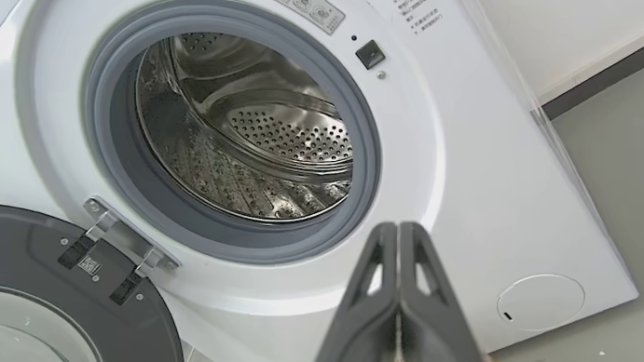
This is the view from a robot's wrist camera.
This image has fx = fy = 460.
i need the depth for point x=38, y=216
A) 123.6 cm
B) 59.2 cm

B

How much extra distance from the camera does point x=230, y=141 have compared with point x=353, y=243?
A) 39.3 cm
B) 22.8 cm
C) 13.3 cm

A

What's the straight distance from point x=230, y=141 over to point x=121, y=26?
A) 19.4 cm
B) 49.8 cm
C) 31.1 cm

B

Work out how far point x=62, y=318 is from the camera's viewpoint.
A) 120.5 cm
B) 27.9 cm
C) 57.9 cm
D) 13.4 cm

C

